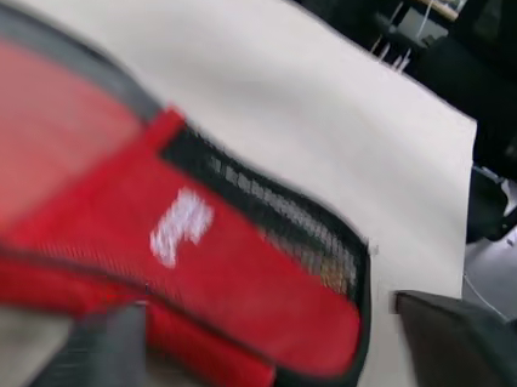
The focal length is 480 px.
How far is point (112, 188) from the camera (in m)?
0.181
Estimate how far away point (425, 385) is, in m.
0.094
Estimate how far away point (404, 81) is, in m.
0.592
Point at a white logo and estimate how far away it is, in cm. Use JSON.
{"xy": [187, 220], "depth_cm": 18.8}
